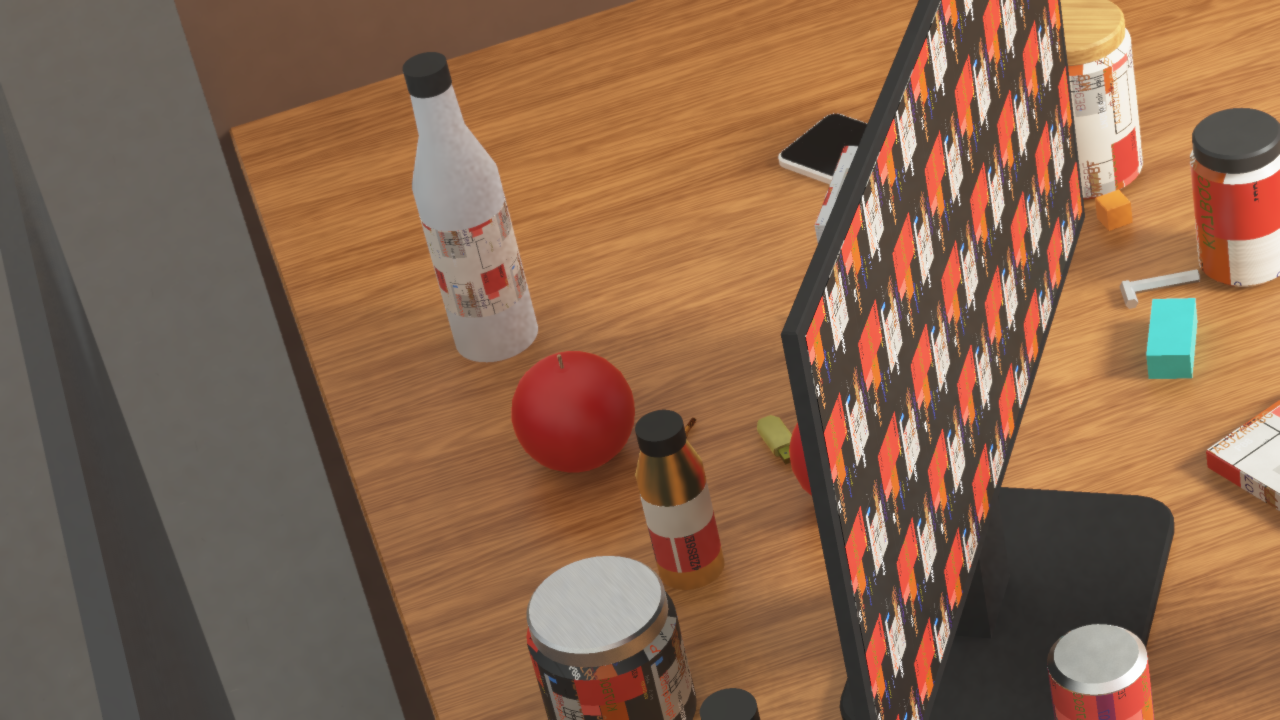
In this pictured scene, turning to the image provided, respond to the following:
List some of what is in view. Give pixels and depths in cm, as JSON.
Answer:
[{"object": "jar", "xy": [608, 644], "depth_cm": 175.3}]

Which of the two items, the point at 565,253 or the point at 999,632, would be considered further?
the point at 565,253

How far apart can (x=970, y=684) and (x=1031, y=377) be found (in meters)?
0.193

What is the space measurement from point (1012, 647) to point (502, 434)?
0.429 metres

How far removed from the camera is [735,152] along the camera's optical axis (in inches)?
90.38

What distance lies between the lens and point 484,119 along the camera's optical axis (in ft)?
7.859

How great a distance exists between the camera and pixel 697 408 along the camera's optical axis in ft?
6.769

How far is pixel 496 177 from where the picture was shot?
81.81 inches

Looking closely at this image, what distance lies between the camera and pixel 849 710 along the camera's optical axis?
1.799m

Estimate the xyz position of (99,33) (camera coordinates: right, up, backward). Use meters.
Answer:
(-0.739, 0.446, -4.173)

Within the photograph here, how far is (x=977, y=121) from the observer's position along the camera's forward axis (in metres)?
1.690

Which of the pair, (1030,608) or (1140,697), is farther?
(1030,608)

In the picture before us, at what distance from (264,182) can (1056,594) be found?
0.815m

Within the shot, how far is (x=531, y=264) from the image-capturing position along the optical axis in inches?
87.79

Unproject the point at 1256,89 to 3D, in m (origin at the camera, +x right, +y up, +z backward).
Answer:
(0.452, 0.198, -2.237)

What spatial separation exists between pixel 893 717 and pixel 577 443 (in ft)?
1.519

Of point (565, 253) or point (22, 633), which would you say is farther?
point (22, 633)

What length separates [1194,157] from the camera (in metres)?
2.026
